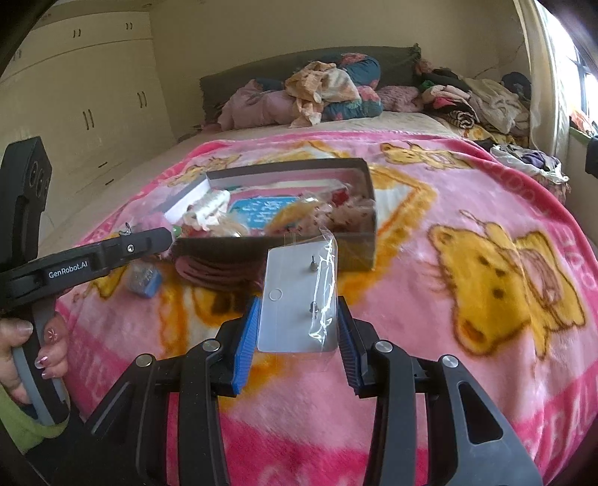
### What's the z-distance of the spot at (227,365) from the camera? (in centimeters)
6.9 cm

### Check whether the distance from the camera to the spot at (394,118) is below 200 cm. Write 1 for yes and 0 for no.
1

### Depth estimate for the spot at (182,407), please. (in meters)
0.044 m

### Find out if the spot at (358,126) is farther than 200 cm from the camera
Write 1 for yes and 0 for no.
0

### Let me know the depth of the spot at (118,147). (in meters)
1.727 m

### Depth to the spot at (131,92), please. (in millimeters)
1650 mm

